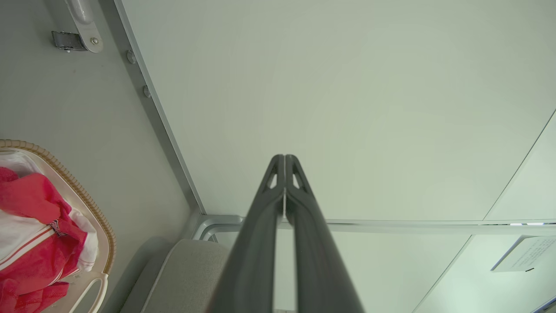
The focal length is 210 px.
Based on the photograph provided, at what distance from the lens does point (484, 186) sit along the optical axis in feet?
2.193

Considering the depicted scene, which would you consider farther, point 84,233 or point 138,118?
point 138,118

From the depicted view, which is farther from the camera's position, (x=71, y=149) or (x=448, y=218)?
(x=448, y=218)

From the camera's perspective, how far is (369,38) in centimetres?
47.8

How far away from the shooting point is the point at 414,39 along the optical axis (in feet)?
1.526

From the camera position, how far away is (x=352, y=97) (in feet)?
1.843

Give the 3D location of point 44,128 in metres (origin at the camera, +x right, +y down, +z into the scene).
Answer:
(-0.469, -0.040, 0.399)

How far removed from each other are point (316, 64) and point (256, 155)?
1.114ft

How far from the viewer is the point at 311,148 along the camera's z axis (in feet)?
2.198

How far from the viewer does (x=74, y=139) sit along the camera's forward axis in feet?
1.500

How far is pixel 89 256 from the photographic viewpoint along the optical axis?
35.1 cm

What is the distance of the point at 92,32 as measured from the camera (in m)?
0.422

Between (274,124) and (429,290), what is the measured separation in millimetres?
1187

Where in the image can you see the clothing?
(30, 226)

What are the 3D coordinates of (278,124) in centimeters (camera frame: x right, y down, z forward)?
(0.2, -7.3, 63.6)

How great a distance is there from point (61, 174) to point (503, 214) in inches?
47.78

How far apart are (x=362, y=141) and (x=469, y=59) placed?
12.17 inches

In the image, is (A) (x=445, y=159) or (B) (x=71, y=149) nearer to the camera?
(B) (x=71, y=149)
